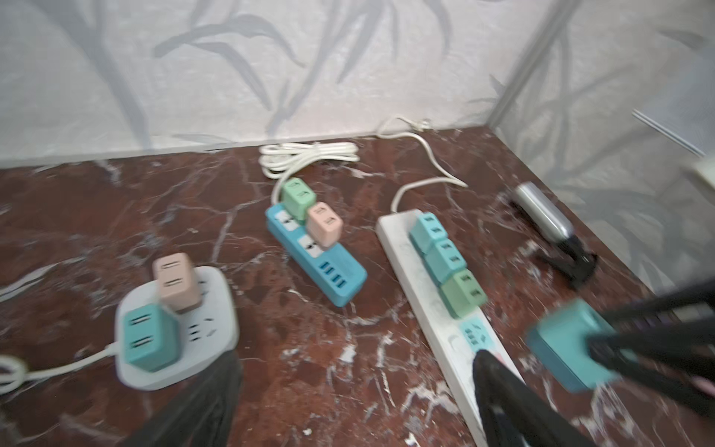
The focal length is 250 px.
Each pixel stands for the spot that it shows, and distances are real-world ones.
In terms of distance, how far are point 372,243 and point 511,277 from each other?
0.770 feet

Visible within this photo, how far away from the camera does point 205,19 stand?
346 millimetres

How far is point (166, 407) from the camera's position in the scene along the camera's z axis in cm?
6.7

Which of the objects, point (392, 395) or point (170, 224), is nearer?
point (392, 395)

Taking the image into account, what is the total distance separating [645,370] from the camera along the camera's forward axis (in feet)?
0.49

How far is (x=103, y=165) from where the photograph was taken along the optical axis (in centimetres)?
37.7

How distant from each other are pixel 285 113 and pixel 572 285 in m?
0.58

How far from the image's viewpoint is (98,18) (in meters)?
0.31

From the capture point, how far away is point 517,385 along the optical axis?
7.3 centimetres

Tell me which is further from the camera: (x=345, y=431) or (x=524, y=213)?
(x=524, y=213)

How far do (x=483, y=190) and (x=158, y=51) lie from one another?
59.5cm

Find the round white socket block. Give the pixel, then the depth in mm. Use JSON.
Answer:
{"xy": [197, 351], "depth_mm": 242}

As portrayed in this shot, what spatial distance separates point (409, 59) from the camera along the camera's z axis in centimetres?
50.5

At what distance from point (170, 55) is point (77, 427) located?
416 mm

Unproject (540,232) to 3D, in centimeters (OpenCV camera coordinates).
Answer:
(35.0, 1.8, 47.6)

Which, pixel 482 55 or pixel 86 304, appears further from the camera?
pixel 482 55

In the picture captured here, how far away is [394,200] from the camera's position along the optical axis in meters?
0.44

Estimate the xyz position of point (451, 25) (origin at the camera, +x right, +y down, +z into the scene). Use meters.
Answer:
(0.185, -0.359, 0.488)
